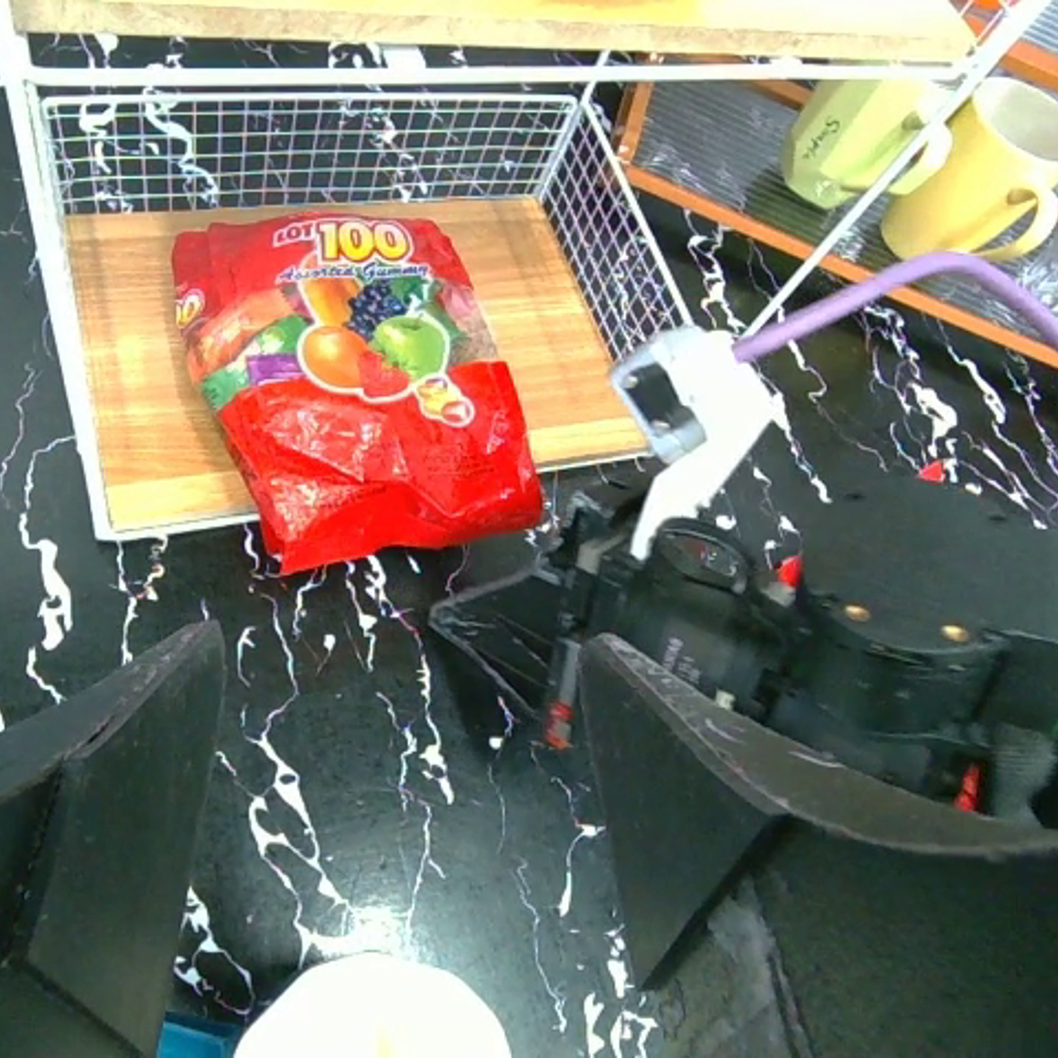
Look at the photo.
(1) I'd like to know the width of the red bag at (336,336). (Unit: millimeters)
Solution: 132 mm.
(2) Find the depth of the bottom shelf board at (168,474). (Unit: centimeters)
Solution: 40.7 cm.
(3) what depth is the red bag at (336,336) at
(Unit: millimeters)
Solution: 393 mm.
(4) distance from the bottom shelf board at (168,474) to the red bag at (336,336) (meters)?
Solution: 0.103 m.
